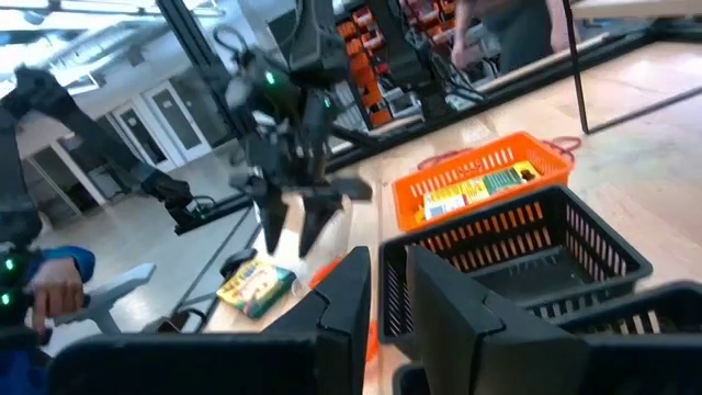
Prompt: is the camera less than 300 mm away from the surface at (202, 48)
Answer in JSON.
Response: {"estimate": false}

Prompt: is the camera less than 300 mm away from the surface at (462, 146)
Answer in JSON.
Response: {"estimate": false}

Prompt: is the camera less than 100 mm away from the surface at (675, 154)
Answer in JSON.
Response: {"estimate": false}

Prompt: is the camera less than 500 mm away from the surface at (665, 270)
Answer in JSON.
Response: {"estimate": true}

